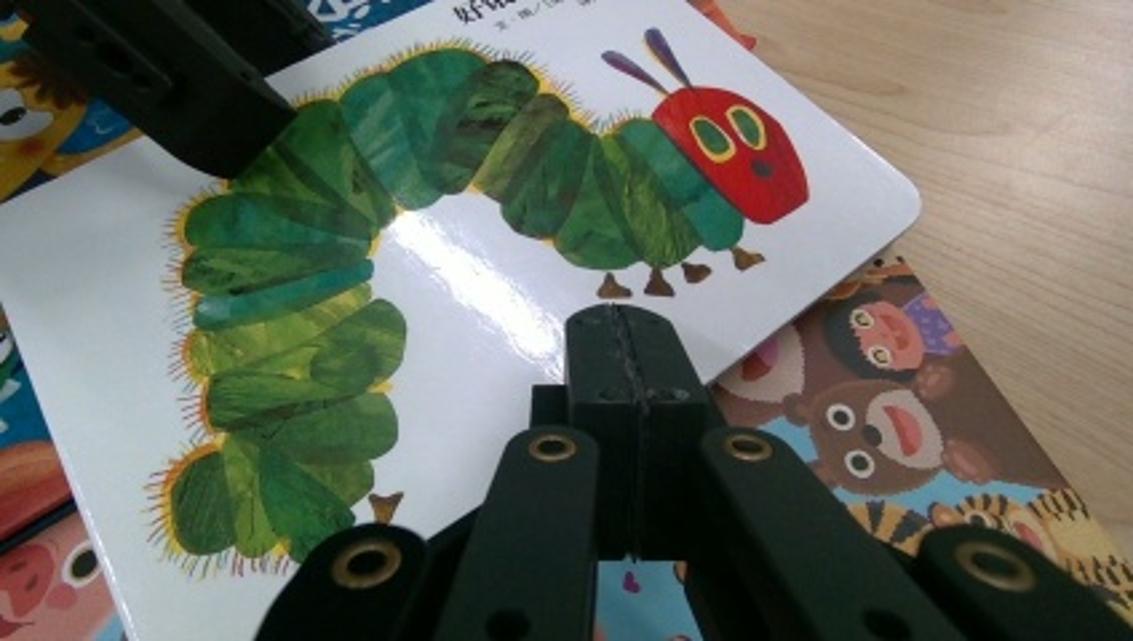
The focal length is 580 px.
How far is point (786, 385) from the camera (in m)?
0.125
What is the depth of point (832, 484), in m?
0.114
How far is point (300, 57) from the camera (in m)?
0.165
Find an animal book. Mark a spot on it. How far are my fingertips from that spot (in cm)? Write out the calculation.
Where the fingertips would meet: at (611, 354), depth ≈ 11.2 cm
Animal book: at (549, 156), depth ≈ 13.1 cm
Forward = object depth - fingertip depth = 13.1 - 11.2 = 1.9 cm
Right of the fingertips ≈ -1.2 cm
Down from the fingertips ≈ -4.4 cm
Distance = sqrt(forward^2 + right^2 + down^2) = sqrt(1.9^2 + (-1.2)^2 + (-4.4)^2) = 4.9 cm
